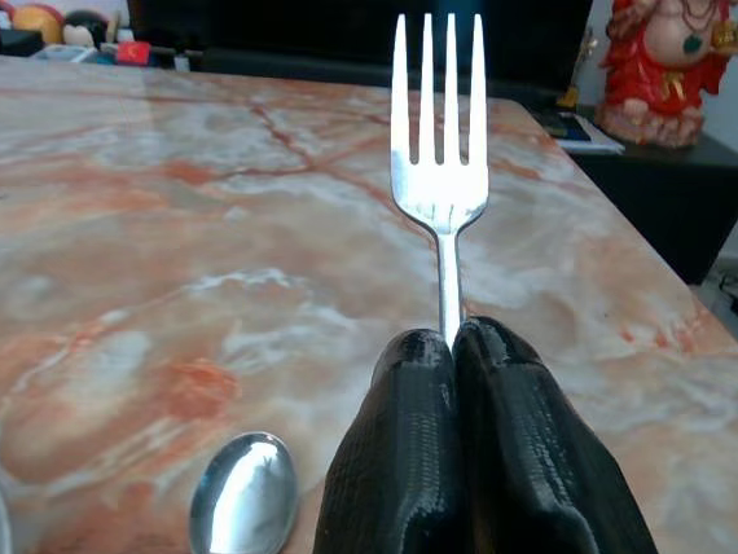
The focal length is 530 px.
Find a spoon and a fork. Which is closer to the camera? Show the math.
Spoon: at (244, 502), depth ≈ 19.8 cm
Fork: at (440, 194), depth ≈ 13.2 cm
Comparison: 13.2 < 19.8
Answer: fork
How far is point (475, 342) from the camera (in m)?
0.089
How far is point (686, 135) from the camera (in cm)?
125.5
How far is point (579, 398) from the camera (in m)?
0.292
